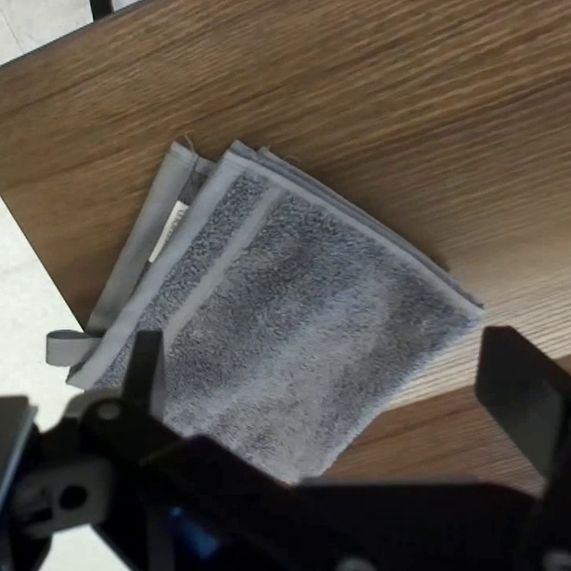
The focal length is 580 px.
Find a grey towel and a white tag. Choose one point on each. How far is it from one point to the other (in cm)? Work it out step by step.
Grey towel: pixel (304, 310), depth ≈ 32.6 cm
White tag: pixel (181, 207), depth ≈ 31.5 cm
Offset in the image plane ≈ 8.9 cm
Depth offset = 32.6 - 31.5 = 1.1 cm
Total distance = √(offset in the image plane² + depth offset²) = √(8.9² + 1.1²) = 9.0 cm
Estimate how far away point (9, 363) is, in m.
1.18
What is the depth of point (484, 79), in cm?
28.6
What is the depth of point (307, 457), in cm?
36.6
